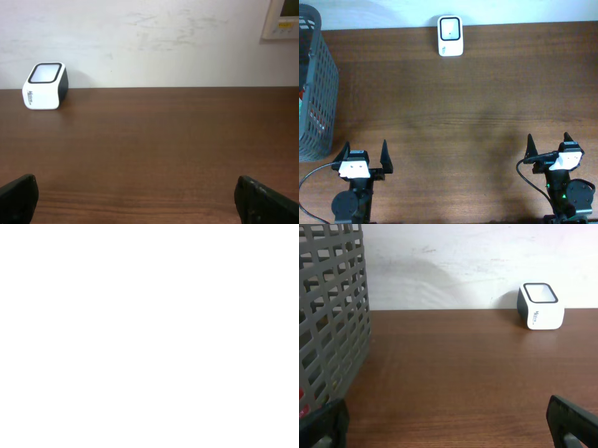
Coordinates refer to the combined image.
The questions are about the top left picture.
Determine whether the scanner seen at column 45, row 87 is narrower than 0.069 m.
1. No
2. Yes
1
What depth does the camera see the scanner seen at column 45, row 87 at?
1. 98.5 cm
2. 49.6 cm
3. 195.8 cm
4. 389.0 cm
2
